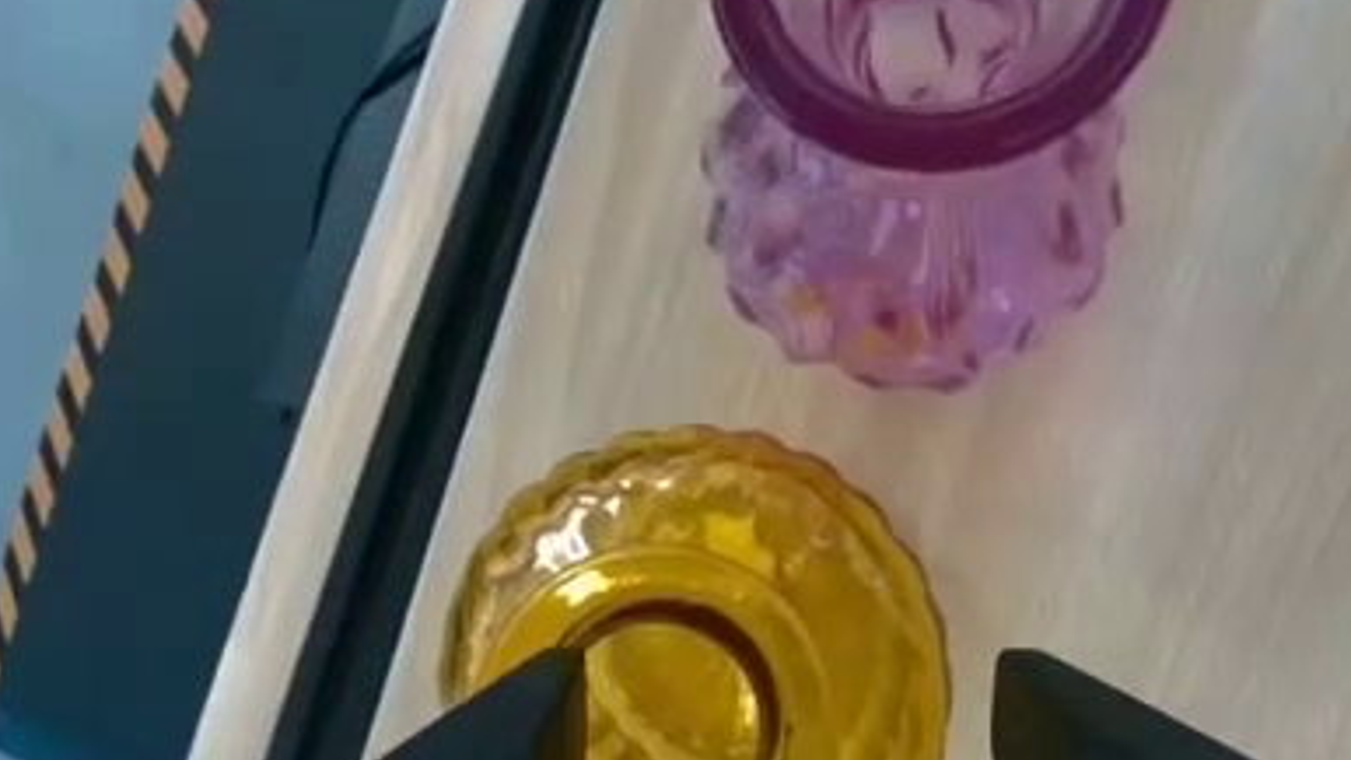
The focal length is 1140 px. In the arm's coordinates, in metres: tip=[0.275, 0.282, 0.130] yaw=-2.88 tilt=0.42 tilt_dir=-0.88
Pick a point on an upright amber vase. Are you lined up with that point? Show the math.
Upright amber vase: at (698, 677)
Where the gripper would land: (814, 692)
Error right in the image ≈ -0.011 m
Error up in the image ≈ 0.001 m
Image right, in the arm's axes = (cos(yaw), sin(yaw)) = (cos(-2.88), sin(-2.88)) = (-0.966, -0.259)
Image up, in the arm's axes = (-sin(yaw), cos(yaw)) = (0.259, -0.966)
Move = error right × image right + error up × image up = -0.011 × (-0.966, -0.259) + 0.001 × (0.259, -0.966) = (0.011, 0.002) m
Target = tip + move = (0.275, 0.282) + (0.011, 0.002) = (0.286, 0.284) m
Distance to move = √(0.011² + 0.002²) = 0.011 m
Lined up (within 0.02 m)? 0.011 < 0.02, so yes
